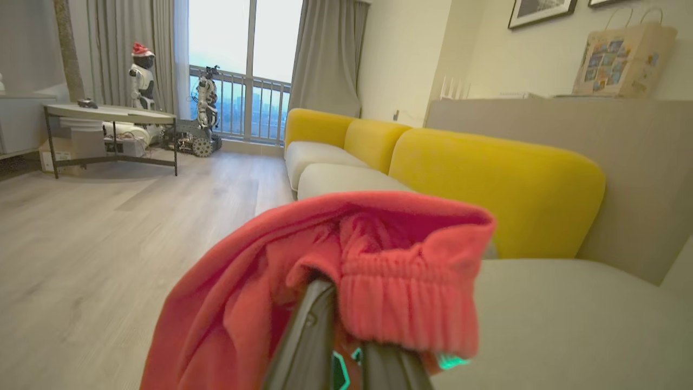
I want to know how far the table at <108, 113> is from the camera.
It's about 1.7 m away.
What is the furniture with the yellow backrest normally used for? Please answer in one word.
Sitting
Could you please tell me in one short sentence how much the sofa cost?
I can't tell the sofa's price from a photo.
depth of the point at <126, 15> relative to the point at <579, 257>, how much more
Around 1.8 m deeper.
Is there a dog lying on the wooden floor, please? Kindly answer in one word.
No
What's the depth to the paper bag at <623, 53>?
It's 1.0 m away.
How far off is the point at <422, 63> from whoever took this picture?
That's 2.1 m.
